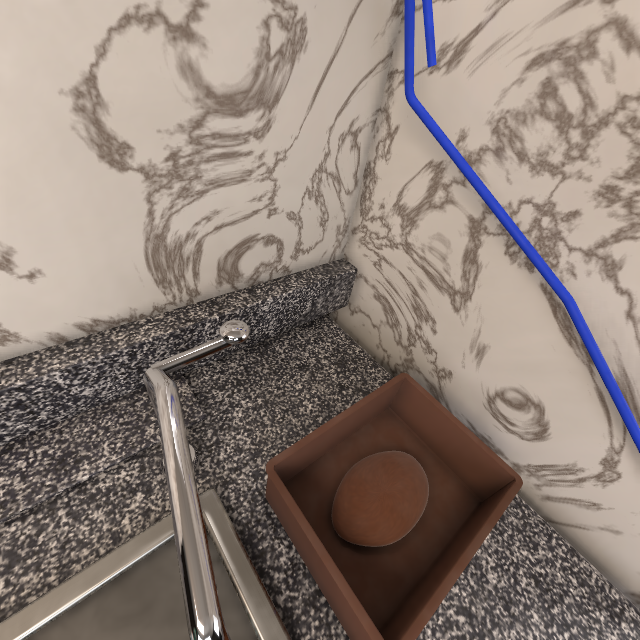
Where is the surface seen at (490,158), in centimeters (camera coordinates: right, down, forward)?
(31.8, -30.1, 59.3)

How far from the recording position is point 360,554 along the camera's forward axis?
21.73 inches

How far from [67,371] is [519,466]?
98.4 centimetres

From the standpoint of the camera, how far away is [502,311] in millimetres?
669

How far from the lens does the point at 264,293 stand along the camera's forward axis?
80.8 cm

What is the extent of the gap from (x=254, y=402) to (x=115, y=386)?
0.29m

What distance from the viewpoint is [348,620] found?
450mm

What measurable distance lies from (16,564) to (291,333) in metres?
0.67

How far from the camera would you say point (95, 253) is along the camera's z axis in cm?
54.6

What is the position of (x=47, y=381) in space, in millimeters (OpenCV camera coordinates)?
(-479, 108, 559)

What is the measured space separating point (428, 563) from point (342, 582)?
0.23m

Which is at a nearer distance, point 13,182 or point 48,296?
point 13,182

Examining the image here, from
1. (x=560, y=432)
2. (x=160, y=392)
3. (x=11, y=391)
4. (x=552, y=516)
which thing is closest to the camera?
(x=160, y=392)

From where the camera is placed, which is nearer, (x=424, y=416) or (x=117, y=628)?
(x=117, y=628)

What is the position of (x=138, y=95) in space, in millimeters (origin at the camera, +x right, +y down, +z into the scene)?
(-260, -321, 455)

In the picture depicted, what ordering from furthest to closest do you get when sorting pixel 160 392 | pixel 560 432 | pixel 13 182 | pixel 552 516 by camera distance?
pixel 552 516, pixel 560 432, pixel 13 182, pixel 160 392

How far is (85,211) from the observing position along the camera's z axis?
50.0 centimetres

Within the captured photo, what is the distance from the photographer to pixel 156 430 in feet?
2.12

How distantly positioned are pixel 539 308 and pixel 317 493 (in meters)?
0.56

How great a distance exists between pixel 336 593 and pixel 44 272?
2.184 ft

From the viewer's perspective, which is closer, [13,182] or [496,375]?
[13,182]

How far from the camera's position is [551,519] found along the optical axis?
29.11 inches

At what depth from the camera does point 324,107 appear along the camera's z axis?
647 mm
